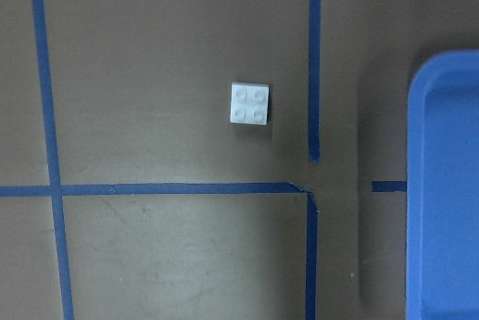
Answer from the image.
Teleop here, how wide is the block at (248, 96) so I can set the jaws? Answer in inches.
About 1.2 inches across.

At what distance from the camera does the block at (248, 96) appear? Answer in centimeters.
Approximately 37.3 centimeters.

